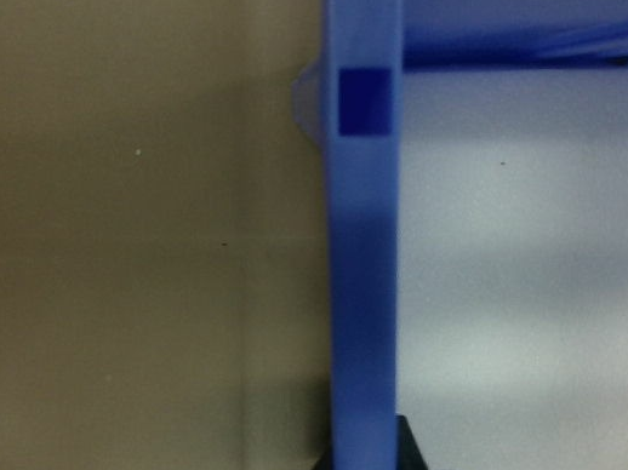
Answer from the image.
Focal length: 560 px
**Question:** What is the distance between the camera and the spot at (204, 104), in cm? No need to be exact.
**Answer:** 22

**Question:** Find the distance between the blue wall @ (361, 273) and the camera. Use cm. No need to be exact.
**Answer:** 10

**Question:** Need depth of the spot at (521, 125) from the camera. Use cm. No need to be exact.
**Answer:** 22

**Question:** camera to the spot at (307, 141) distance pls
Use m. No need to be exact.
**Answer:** 0.22

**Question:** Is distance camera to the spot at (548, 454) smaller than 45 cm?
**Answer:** yes

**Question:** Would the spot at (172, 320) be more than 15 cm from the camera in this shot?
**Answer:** yes

